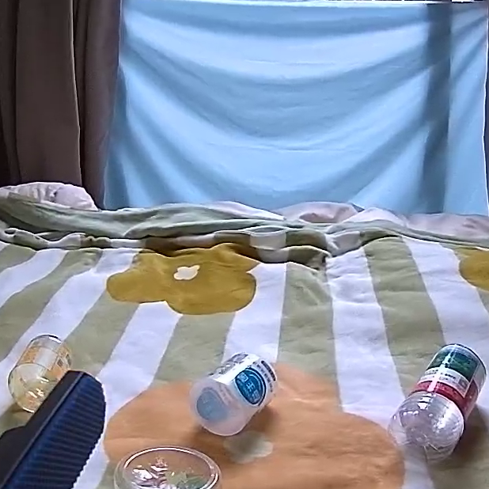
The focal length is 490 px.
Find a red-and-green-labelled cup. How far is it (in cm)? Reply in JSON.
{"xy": [440, 402], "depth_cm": 39.0}
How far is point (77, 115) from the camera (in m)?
1.10
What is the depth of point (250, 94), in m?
1.27
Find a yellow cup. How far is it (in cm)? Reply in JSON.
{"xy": [39, 373], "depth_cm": 42.6}
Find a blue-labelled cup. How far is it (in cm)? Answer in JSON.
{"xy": [234, 392], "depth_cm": 41.8}
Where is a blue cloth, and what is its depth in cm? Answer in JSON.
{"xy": [296, 104], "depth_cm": 128.6}
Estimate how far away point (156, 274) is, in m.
0.77
